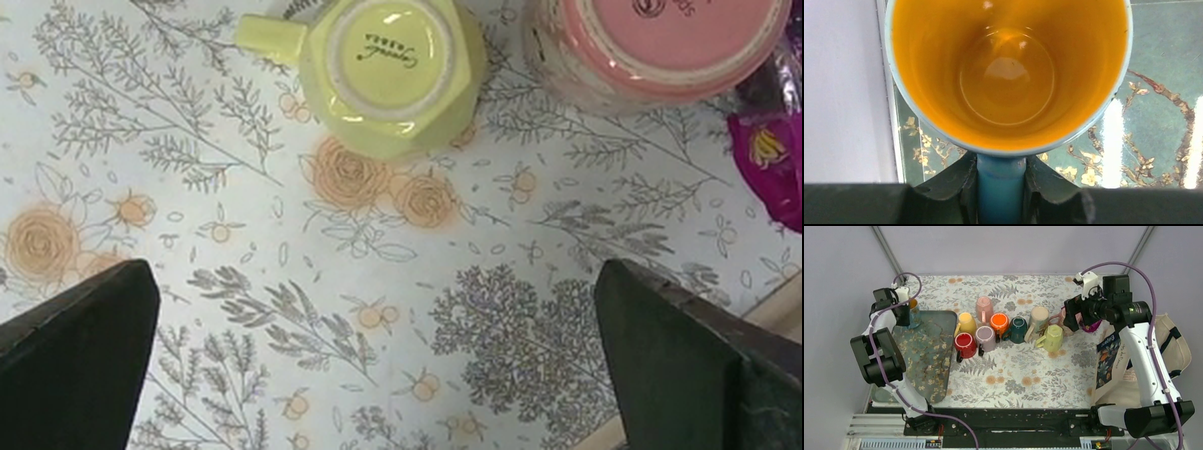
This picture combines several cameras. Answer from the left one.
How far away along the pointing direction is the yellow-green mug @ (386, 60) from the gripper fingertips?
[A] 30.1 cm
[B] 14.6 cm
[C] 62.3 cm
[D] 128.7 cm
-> [B]
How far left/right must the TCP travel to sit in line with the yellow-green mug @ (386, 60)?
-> 0.5 cm to the right
